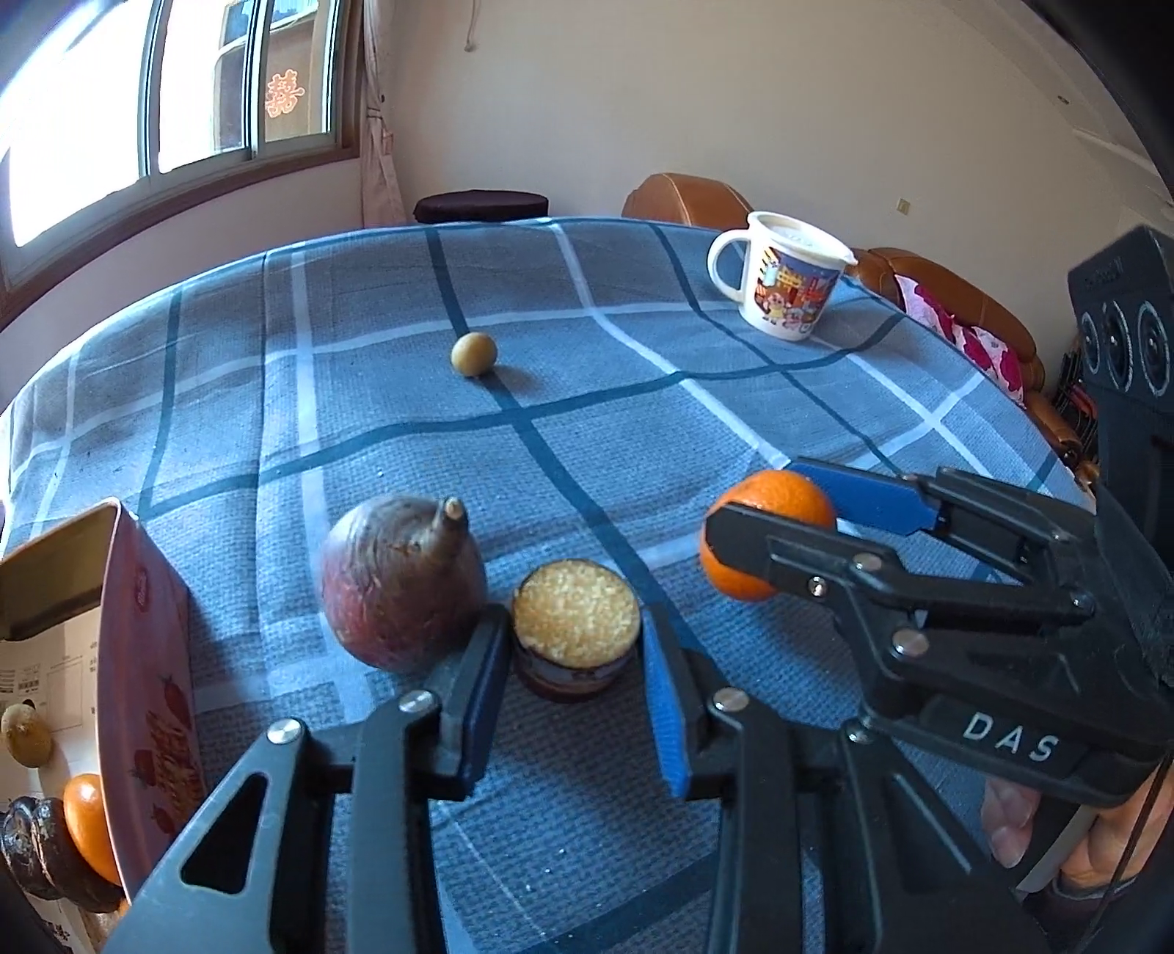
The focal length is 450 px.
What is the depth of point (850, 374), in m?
0.318
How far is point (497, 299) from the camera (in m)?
0.296
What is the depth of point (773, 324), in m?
0.347
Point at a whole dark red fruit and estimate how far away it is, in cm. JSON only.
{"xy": [401, 588], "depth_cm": 10.3}
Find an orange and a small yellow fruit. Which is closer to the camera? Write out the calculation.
Orange: pixel (776, 492), depth ≈ 12.4 cm
Small yellow fruit: pixel (475, 352), depth ≈ 23.7 cm
Depths: 12.4 < 23.7
Closer: orange
